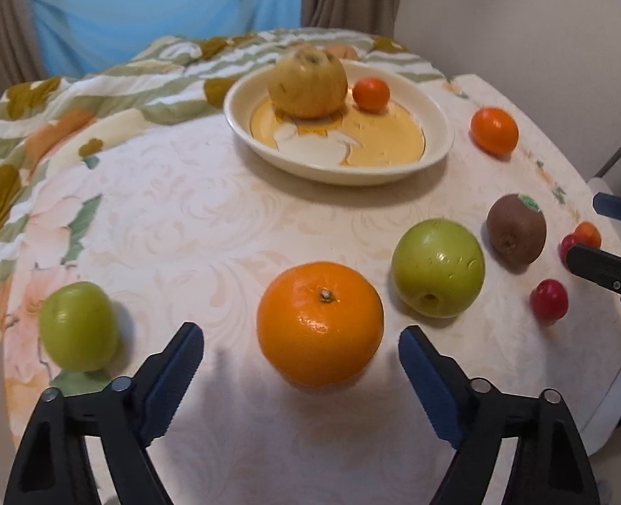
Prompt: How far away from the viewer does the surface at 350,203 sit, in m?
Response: approximately 0.197 m

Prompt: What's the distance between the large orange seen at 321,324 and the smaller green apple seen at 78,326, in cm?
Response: approximately 12.1 cm

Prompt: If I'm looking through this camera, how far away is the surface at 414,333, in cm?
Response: approximately 10.0 cm

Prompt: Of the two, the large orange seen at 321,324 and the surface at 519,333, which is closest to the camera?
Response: the large orange seen at 321,324

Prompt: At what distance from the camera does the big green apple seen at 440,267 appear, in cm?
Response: approximately 12.4 cm

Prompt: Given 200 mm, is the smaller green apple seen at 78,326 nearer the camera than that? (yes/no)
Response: yes

